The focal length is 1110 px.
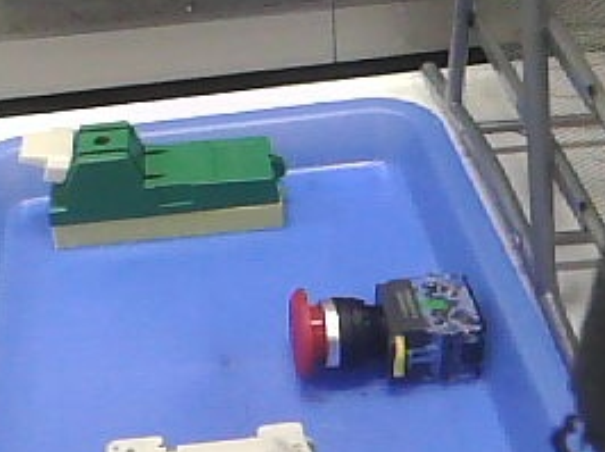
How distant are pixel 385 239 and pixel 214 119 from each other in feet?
0.388

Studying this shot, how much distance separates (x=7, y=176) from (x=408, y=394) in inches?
9.70

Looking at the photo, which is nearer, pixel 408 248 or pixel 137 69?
pixel 408 248

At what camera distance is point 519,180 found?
58.9 centimetres

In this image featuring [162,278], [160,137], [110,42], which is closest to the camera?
[162,278]

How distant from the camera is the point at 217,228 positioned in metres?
0.572

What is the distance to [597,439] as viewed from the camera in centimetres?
10.4

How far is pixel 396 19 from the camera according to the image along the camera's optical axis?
68.4cm

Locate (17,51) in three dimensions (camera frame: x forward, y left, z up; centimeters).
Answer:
(66.3, 17.4, 10.6)

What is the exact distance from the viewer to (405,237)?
56.7 cm

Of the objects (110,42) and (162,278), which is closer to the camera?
(162,278)

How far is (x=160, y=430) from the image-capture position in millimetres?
473

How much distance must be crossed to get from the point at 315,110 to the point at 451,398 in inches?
7.62

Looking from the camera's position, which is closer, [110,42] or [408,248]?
[408,248]

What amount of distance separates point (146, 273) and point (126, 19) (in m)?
0.184

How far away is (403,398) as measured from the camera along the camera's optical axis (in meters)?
0.482

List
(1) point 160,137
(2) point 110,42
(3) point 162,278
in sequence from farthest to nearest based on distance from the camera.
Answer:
(2) point 110,42 → (1) point 160,137 → (3) point 162,278

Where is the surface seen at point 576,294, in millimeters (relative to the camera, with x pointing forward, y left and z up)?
(529, -122, -29)

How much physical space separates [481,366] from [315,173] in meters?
0.165

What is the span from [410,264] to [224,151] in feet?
0.365

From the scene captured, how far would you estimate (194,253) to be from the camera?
0.563 metres

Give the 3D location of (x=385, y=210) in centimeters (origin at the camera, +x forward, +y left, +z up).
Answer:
(58.5, -4.2, 0.9)

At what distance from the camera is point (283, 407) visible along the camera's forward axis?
18.95 inches
